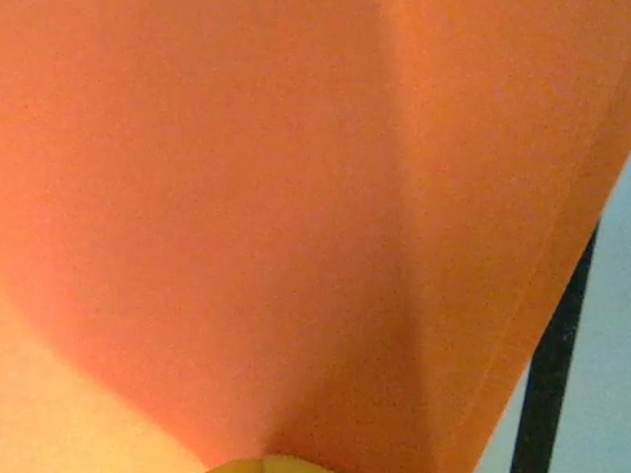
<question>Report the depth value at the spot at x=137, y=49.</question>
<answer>3.7 inches.</answer>
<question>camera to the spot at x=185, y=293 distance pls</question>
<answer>3.7 inches.</answer>
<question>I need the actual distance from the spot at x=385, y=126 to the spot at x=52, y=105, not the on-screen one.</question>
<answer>2.6 inches.</answer>
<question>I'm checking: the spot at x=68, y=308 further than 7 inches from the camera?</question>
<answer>No.</answer>
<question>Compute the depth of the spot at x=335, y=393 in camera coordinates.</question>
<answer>3.3 inches.</answer>
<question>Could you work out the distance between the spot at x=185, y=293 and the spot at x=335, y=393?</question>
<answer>1.1 inches.</answer>
